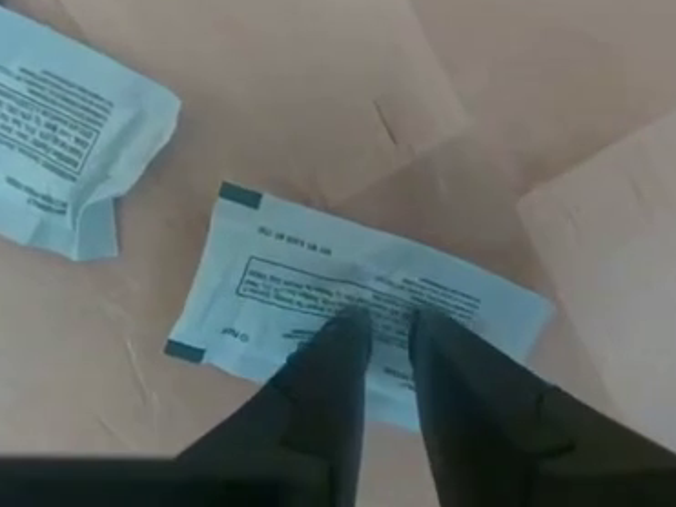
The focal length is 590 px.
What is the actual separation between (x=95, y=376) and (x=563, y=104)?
3.81 inches

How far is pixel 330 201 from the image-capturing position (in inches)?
3.97

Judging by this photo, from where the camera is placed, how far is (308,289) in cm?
10.5

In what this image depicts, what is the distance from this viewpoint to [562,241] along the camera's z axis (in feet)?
0.35

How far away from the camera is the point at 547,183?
0.10 metres

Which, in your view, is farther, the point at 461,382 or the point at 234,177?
the point at 234,177

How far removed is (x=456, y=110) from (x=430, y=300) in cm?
3.4

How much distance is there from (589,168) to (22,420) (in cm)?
11.5

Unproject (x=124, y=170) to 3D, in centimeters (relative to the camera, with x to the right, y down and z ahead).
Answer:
(-3.6, -1.4, 9.7)

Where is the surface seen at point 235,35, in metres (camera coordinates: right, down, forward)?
(-0.016, -0.034, 0.091)

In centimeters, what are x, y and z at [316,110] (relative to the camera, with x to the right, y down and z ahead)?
(-0.4, -2.3, 9.5)

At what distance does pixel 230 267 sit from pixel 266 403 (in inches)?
1.65

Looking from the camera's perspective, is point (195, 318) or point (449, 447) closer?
point (449, 447)

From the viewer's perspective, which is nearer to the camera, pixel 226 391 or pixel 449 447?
pixel 449 447

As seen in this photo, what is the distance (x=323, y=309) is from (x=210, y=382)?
2.6 centimetres

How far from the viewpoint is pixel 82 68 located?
9.1 centimetres

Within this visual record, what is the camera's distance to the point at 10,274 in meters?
0.10

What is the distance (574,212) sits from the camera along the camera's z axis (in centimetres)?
10.4

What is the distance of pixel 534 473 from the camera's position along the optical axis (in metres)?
0.06

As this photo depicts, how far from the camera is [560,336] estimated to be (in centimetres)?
11.2

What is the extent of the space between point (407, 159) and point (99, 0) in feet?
0.18
